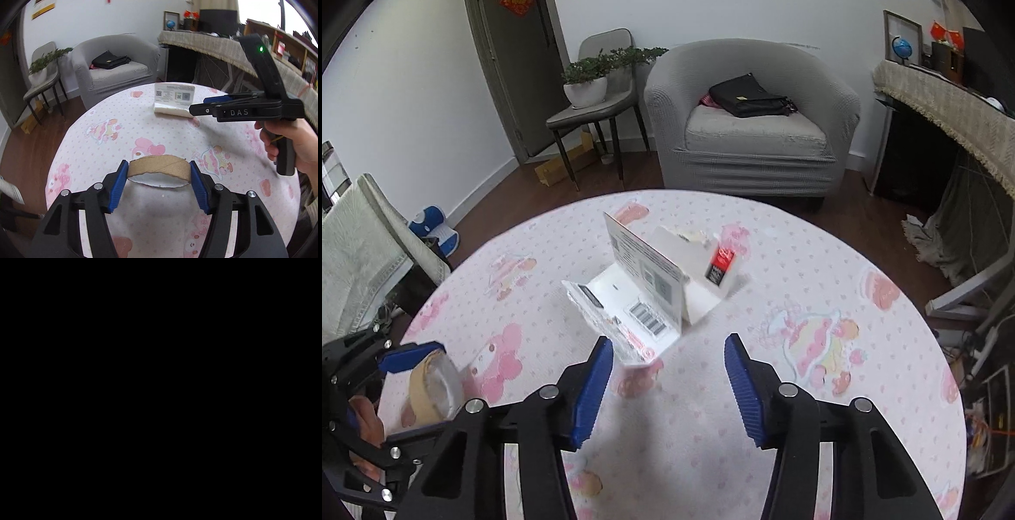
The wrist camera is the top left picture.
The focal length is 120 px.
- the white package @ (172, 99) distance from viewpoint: 225 millimeters
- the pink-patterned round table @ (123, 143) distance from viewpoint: 172 millimeters
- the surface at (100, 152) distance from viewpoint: 158 millimeters
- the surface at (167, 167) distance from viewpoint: 94 millimeters
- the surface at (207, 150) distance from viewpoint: 170 millimeters
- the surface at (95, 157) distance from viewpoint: 152 millimeters
